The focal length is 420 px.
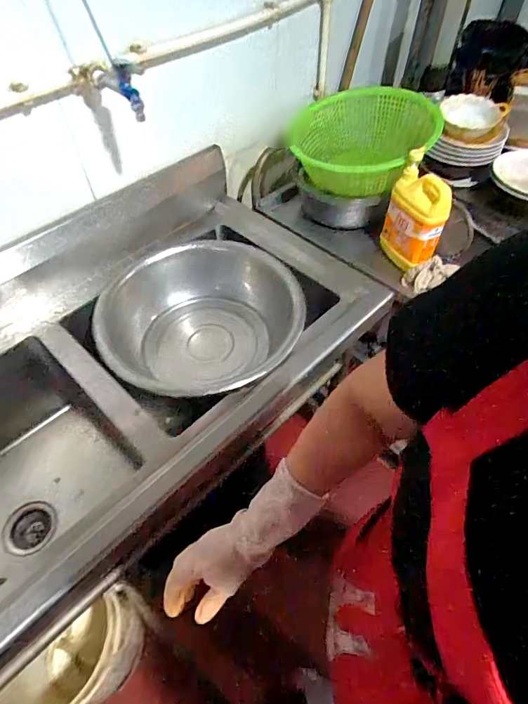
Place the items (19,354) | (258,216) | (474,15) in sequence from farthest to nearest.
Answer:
(474,15)
(258,216)
(19,354)

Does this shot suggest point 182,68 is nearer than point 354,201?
Yes

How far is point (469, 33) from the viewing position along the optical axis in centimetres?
139.5

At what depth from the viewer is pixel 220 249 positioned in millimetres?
1111

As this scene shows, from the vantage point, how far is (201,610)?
515 mm

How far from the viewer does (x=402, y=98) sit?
3.786ft

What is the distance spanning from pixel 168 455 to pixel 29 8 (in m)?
0.786

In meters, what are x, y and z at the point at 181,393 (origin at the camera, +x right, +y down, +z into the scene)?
(-0.158, 0.080, 0.808)

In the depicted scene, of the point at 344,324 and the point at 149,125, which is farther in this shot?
the point at 149,125

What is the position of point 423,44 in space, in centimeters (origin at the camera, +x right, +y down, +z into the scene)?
(54.5, -105.2, 144.1)

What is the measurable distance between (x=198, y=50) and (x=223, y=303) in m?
0.583

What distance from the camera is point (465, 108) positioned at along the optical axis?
111.0cm

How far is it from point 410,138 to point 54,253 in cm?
101.3

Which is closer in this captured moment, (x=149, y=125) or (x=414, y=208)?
(x=414, y=208)

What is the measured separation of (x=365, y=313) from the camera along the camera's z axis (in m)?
0.929

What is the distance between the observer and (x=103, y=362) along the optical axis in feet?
2.875

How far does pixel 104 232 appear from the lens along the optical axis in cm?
98.8

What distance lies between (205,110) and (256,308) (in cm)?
57.2

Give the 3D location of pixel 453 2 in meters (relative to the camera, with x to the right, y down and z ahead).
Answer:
(0.627, -1.158, 1.395)

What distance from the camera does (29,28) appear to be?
2.364 feet

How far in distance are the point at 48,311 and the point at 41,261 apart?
0.113m

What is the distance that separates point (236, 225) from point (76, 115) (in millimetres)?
475

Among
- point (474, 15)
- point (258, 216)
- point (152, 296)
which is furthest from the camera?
point (474, 15)
